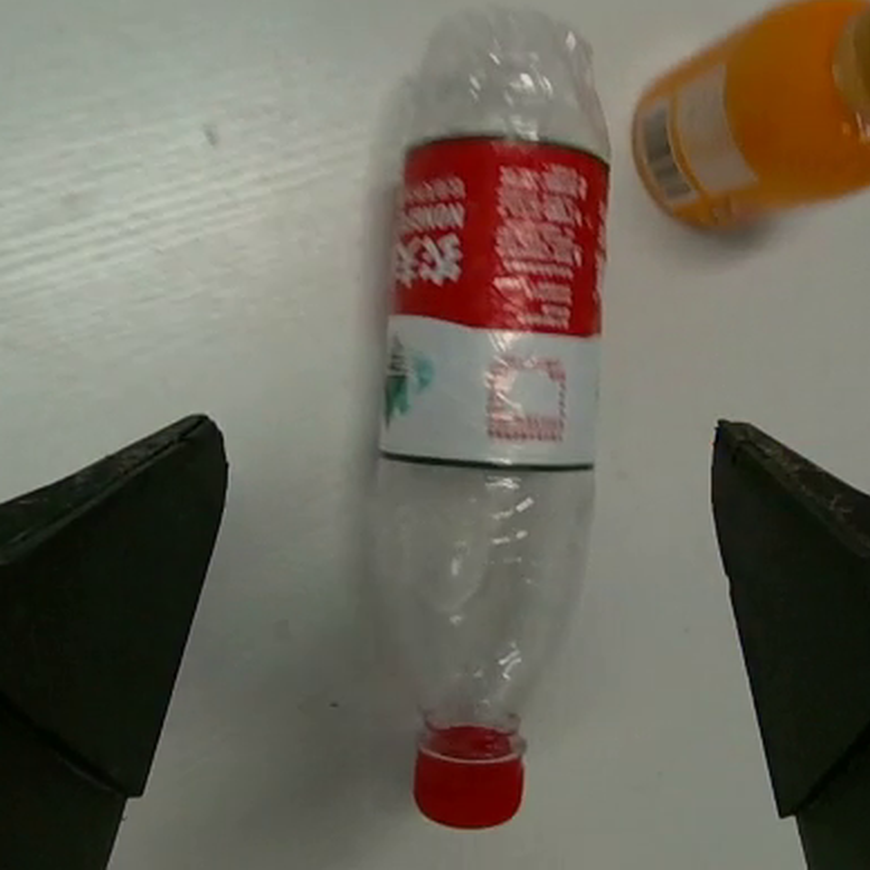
Q: When listing objects in order starting from the image's right edge, does the orange bottle at x=808, y=103 come after or before the gripper?
A: Before.
Q: If the orange bottle at x=808, y=103 switched sides relative to the gripper, would it end up on the camera's left?
A: Yes.
